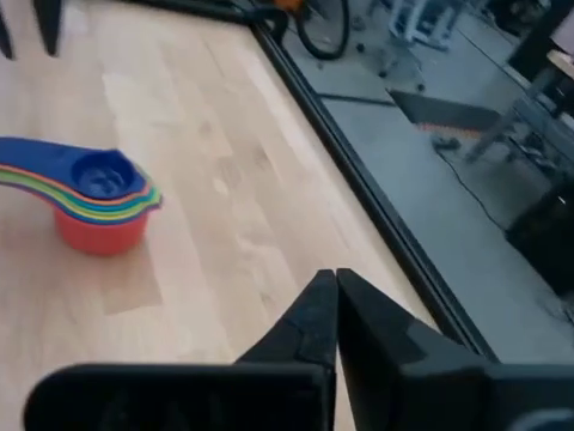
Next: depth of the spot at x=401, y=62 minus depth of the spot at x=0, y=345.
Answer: About 3.27 metres.
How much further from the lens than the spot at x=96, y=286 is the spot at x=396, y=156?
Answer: My estimate is 2.17 metres.
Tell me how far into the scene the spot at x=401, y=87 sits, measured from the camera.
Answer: It's 3.27 metres away.
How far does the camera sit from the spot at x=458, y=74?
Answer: The depth is 4.13 metres.
